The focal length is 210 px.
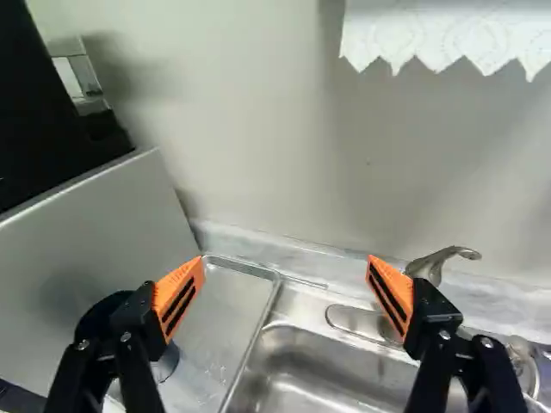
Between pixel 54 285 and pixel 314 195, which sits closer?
pixel 54 285

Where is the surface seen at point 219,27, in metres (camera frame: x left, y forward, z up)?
(0.093, 0.302, 0.277)

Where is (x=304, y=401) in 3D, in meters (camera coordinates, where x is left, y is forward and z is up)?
(-0.051, 0.475, -0.439)

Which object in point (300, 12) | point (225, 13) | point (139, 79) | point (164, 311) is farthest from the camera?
point (139, 79)

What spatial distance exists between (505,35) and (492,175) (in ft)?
0.921

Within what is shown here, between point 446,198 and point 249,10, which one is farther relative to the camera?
point 446,198

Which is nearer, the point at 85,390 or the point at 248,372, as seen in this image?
the point at 85,390

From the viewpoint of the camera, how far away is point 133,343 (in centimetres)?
10.0

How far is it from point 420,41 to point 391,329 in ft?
1.399

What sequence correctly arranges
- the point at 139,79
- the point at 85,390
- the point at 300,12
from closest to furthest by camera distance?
the point at 85,390 → the point at 300,12 → the point at 139,79

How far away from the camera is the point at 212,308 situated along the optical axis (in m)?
0.464

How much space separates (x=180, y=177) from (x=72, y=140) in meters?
0.225

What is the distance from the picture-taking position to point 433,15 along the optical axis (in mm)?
105

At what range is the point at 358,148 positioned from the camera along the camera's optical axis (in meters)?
0.335

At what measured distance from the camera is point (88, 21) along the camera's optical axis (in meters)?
0.357

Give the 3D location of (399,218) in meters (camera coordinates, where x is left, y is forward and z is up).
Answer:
(-0.217, 0.380, -0.008)

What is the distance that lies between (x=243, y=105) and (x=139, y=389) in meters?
0.379

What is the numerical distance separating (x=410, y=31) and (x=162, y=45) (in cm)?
40.5

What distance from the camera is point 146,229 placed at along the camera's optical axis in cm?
38.7

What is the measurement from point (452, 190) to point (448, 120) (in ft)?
0.366

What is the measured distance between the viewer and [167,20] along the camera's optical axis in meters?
0.319

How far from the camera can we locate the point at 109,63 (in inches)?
15.44

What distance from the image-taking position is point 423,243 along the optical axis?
15.56 inches
